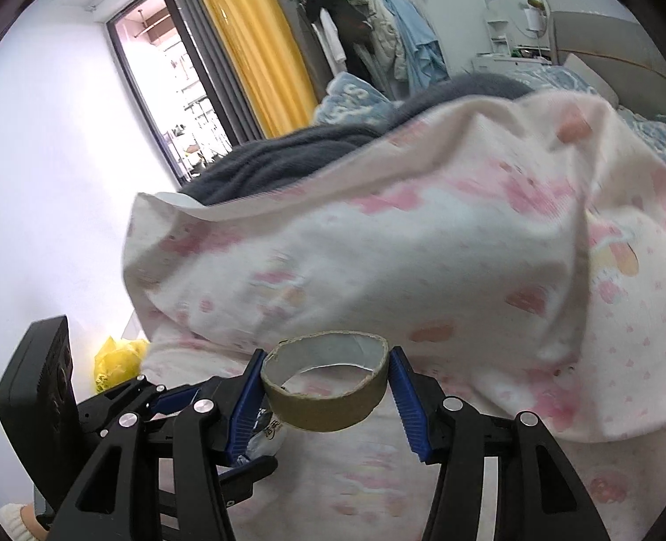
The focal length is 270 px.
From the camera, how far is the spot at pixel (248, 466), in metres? about 0.115 metres
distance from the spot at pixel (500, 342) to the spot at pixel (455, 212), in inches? about 3.4 inches
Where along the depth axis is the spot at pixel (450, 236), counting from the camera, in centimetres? about 12.8 centimetres
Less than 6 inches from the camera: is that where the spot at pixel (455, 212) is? yes
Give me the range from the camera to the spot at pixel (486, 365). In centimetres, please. about 15.9 centimetres
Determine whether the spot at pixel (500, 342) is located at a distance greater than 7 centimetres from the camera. yes
